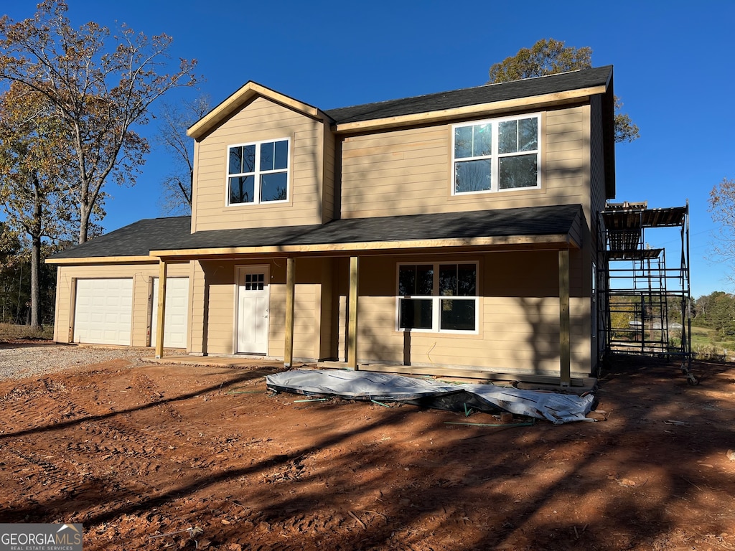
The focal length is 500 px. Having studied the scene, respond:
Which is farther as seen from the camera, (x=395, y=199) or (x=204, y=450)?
(x=395, y=199)

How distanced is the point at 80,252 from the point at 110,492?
46.1 ft

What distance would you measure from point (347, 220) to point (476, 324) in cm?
379

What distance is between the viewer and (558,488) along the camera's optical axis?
420cm

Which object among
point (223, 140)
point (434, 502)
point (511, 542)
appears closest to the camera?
point (511, 542)

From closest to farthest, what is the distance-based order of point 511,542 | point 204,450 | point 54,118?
point 511,542
point 204,450
point 54,118

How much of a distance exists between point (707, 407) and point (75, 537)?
7996 mm

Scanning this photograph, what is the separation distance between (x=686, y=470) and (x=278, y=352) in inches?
341

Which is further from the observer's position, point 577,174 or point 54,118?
point 54,118

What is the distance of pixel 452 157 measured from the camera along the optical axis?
10.6 metres

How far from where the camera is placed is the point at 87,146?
81.2 ft

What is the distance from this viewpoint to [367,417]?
266 inches

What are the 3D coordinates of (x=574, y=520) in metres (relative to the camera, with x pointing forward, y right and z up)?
(3.61, 1.48, -1.76)

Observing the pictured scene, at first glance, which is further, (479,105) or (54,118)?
(54,118)

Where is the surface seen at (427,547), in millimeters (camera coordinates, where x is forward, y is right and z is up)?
(3275, 390, -1769)

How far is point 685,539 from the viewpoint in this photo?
3.26 metres

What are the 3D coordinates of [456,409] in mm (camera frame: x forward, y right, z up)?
(6887, 1214, -1833)

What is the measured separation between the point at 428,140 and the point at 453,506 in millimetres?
8498

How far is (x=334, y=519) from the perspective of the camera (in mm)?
3721

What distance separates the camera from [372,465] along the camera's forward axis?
5074 mm

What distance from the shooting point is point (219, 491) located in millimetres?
4379

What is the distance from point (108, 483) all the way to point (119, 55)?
23.9 meters

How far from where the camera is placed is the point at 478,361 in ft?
32.7
